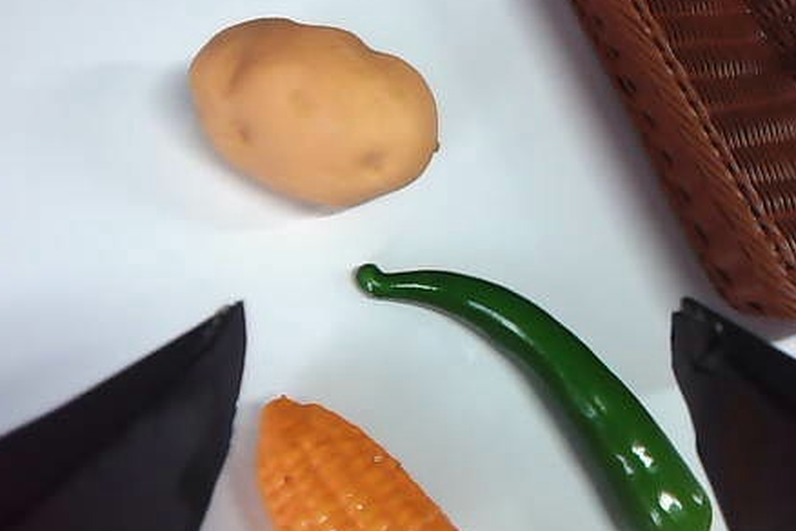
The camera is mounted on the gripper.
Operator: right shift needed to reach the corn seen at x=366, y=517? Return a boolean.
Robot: false
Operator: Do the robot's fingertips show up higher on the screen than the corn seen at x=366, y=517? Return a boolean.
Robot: True.
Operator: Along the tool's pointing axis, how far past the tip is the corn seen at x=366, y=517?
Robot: Approx. 6.6 centimeters.
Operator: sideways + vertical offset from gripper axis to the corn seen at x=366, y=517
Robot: Left 2.6 centimeters and down 10.1 centimeters.
